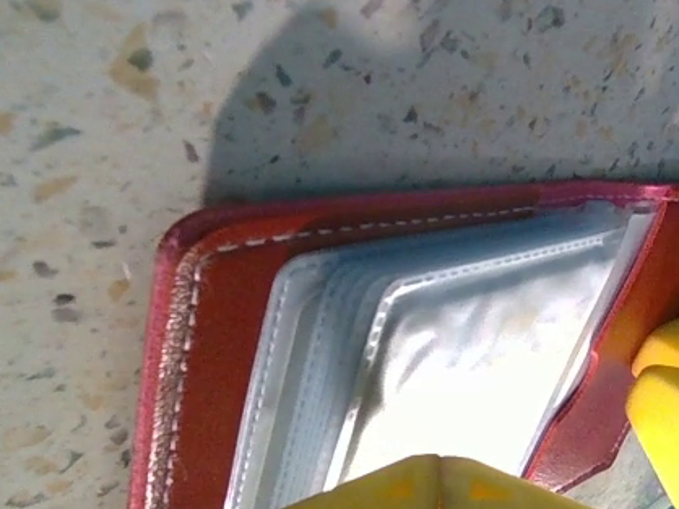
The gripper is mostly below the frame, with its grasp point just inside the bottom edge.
Q: Should you shift left or right to be lined up with the red cover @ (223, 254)? Use a full sentence.
A: To reach the red cover, the hand has to go left.
